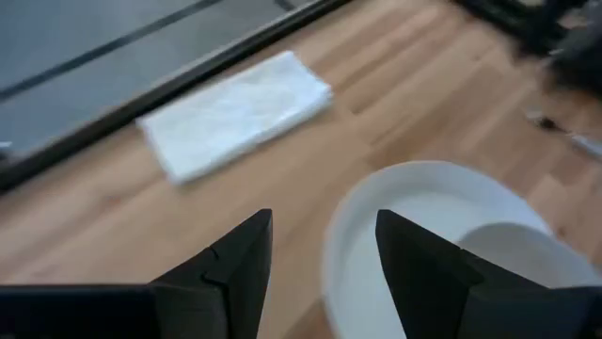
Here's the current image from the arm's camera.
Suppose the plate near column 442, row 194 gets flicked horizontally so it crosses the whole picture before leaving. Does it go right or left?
Left

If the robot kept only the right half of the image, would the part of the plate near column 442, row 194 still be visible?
Yes

